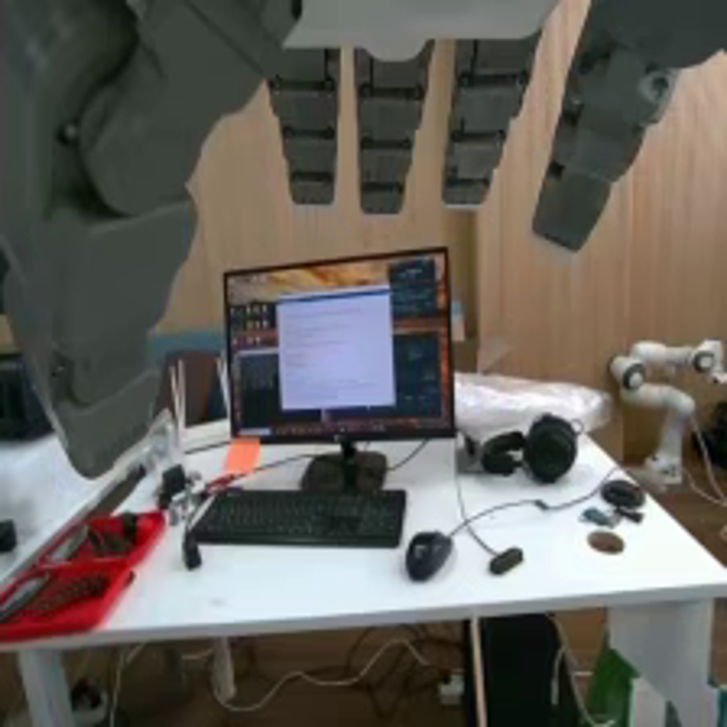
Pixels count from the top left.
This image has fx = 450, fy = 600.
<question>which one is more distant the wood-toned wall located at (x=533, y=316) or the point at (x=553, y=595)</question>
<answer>The wood-toned wall located at (x=533, y=316).</answer>
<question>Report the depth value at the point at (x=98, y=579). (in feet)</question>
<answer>Roughly 2.6 ft.</answer>
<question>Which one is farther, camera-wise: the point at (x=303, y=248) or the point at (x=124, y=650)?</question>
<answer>The point at (x=303, y=248).</answer>
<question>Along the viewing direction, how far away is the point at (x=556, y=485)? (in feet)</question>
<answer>Roughly 3.1 ft.</answer>
